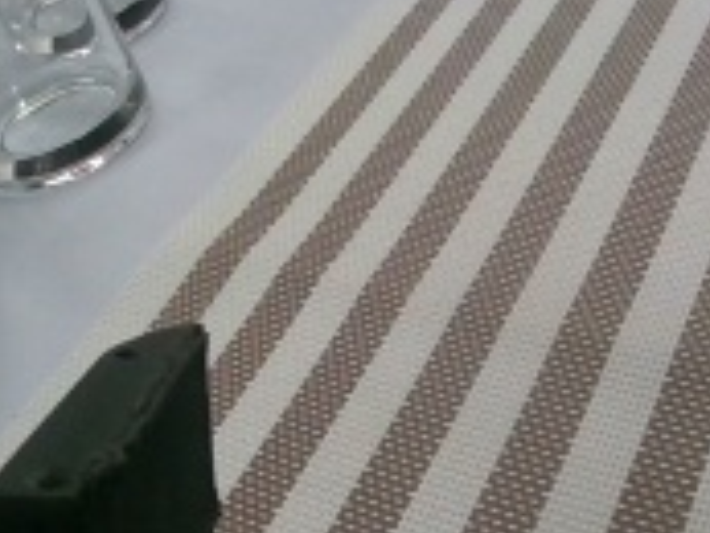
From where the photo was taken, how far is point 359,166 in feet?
0.763

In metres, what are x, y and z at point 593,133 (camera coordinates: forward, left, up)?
(0.218, -0.058, 0.032)

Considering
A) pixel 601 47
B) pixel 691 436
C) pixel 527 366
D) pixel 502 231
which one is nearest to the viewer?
pixel 691 436

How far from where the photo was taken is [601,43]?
245 mm

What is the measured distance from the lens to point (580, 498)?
148 mm

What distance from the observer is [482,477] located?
6.14 inches

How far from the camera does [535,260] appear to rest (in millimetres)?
192

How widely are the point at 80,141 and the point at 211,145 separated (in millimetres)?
37

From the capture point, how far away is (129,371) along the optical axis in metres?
0.088

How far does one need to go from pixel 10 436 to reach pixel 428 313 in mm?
95

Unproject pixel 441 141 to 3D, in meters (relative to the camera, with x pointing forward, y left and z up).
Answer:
(0.231, -0.022, 0.032)

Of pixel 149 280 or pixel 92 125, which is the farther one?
pixel 92 125

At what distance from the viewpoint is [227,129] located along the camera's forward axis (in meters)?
0.262

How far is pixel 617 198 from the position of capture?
0.653 feet

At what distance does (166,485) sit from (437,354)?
10.4cm

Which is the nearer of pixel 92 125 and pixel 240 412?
pixel 240 412

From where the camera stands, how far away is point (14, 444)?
19.3cm

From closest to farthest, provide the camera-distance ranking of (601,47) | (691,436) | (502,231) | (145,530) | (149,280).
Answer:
(145,530) → (691,436) → (502,231) → (149,280) → (601,47)

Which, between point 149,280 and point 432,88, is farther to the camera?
point 432,88

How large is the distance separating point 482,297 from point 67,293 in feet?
0.346

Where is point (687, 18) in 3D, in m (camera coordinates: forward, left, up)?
(0.243, -0.090, 0.067)

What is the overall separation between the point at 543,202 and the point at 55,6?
13.6cm

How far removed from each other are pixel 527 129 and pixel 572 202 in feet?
0.104
